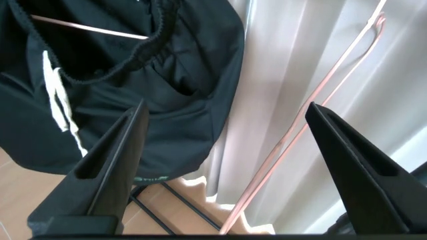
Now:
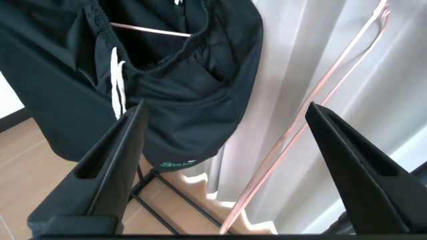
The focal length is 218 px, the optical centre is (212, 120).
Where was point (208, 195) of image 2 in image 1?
[207, 198]
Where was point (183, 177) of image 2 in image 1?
[182, 179]
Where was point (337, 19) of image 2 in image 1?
[335, 24]
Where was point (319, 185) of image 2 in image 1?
[319, 186]
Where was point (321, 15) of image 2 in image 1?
[320, 20]
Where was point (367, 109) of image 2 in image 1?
[365, 111]
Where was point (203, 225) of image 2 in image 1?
[202, 228]
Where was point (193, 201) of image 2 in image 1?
[192, 203]
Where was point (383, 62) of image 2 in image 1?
[380, 66]
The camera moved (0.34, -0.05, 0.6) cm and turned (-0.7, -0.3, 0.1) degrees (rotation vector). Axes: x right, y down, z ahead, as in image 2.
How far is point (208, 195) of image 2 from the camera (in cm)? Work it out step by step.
Match in image 1: (207, 198)
Lens distortion: small
With the camera's turn undone = (207, 198) rotated by (0.7, 0.3, -0.1) degrees = (208, 195)
Shift in x = 208 − 208 = 0 px, too small to triangulate
Estimated depth ≈ 120.6 cm
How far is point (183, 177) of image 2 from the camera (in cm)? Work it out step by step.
Match in image 1: (182, 179)
Lens distortion: small
With the camera's turn undone = (182, 179) rotated by (0.7, 0.3, -0.1) degrees = (183, 176)
Shift in y = 176 − 177 = -1 px, too small to triangulate
Estimated depth ≈ 127.8 cm
